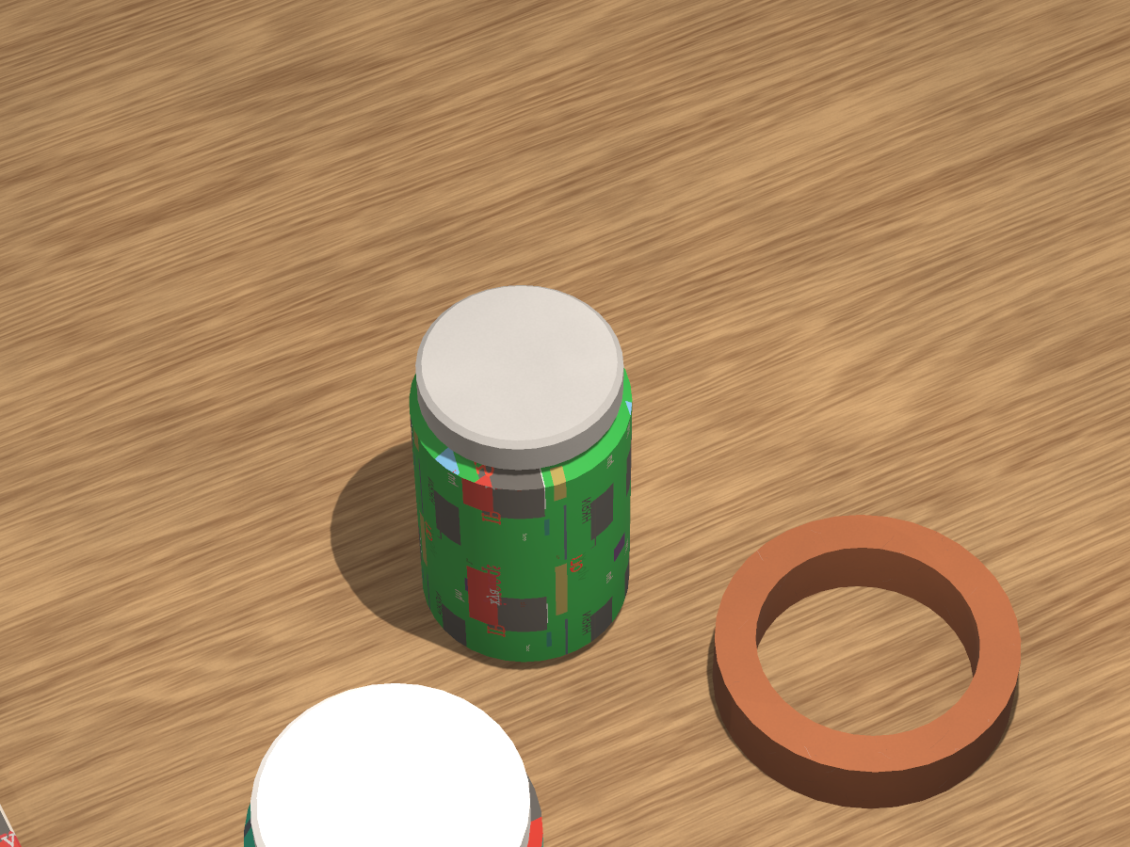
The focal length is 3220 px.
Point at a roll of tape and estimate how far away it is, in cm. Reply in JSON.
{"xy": [848, 756], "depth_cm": 106.3}
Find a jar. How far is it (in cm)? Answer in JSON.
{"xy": [523, 471], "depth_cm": 102.6}
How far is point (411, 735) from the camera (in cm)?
94.4
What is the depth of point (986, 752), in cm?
108.4
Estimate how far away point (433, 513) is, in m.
1.06
